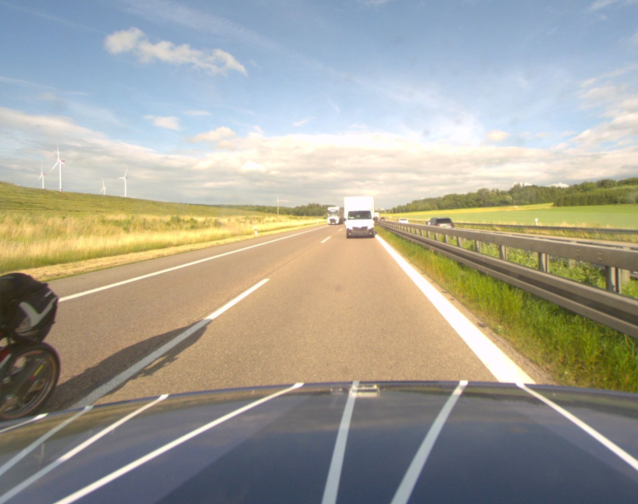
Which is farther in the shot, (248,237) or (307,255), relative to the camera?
(248,237)

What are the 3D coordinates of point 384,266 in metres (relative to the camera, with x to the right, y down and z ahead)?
(2.21, 0.47, 10.46)

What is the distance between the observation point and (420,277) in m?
8.34

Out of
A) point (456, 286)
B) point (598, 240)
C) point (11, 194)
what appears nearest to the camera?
point (456, 286)

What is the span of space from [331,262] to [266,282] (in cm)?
362

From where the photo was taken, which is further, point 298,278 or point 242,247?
point 242,247

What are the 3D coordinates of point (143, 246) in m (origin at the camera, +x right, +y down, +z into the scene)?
(-9.98, -0.40, 19.94)

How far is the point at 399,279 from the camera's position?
8.27 m

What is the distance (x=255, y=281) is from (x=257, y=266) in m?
2.92

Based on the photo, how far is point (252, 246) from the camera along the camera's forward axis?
68.2 feet

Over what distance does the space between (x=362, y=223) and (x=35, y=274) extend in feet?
55.2

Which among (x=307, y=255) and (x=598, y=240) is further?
(x=598, y=240)

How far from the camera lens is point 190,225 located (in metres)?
46.9

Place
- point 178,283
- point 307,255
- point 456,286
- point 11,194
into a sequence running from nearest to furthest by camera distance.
point 456,286 < point 178,283 < point 307,255 < point 11,194

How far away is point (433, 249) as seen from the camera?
9407 mm

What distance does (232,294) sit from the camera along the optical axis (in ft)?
25.0

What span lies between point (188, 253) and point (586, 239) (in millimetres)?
25528

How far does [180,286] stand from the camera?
891cm

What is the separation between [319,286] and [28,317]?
221 inches

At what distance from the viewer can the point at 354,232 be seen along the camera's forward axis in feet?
73.2

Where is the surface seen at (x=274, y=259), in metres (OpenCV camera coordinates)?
(-1.72, 0.29, 13.32)

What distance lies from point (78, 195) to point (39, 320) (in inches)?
3359

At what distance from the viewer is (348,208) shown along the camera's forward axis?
2353cm
